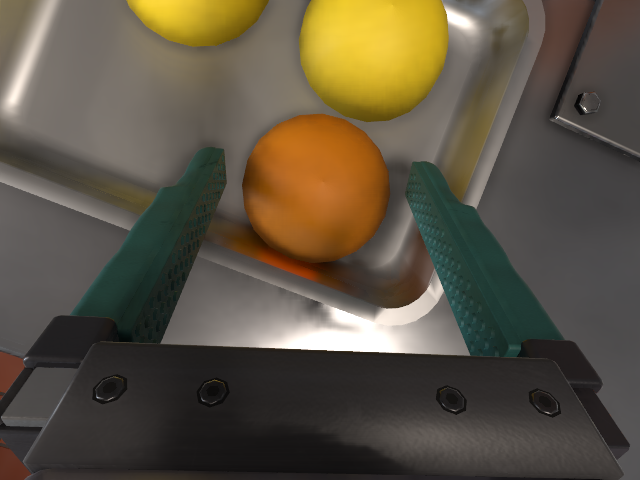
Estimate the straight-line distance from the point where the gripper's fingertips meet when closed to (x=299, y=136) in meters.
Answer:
0.019

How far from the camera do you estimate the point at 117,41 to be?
0.568ft

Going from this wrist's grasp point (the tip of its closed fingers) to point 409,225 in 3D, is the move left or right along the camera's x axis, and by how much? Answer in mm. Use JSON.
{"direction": "right", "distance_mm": 46}

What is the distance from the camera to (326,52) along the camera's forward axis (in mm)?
159

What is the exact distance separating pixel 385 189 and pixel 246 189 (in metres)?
0.062

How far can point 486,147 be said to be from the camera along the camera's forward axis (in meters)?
0.168

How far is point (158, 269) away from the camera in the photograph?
93 mm

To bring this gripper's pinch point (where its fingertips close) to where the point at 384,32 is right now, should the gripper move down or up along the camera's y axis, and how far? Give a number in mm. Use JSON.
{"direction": "up", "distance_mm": 53}

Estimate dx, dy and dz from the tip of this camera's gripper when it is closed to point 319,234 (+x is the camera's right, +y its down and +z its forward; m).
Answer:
(0.001, 0.028, -0.010)

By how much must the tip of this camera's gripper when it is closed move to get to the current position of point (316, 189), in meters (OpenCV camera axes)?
(-0.001, 0.010, -0.018)

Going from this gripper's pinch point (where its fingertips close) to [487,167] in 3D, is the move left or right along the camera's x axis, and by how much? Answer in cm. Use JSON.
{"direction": "right", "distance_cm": 7.7}

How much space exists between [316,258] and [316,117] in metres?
0.062

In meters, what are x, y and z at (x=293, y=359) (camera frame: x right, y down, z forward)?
(-0.004, 0.020, 0.062)

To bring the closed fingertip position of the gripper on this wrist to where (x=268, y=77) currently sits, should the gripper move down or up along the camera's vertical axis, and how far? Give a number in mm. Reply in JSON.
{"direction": "up", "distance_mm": 48}

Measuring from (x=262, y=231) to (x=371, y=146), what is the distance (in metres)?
0.061

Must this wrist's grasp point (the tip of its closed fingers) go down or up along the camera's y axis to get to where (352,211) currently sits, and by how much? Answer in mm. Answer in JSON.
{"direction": "down", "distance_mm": 18}

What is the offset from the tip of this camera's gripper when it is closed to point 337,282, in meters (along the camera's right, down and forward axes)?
(0.009, 0.050, 0.008)

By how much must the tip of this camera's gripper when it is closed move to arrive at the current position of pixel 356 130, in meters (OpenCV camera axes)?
(0.017, -0.018, -0.002)

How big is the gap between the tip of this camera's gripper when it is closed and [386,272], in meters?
0.062

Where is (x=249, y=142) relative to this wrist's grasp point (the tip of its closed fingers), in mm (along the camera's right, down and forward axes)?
(-33, -17, 15)
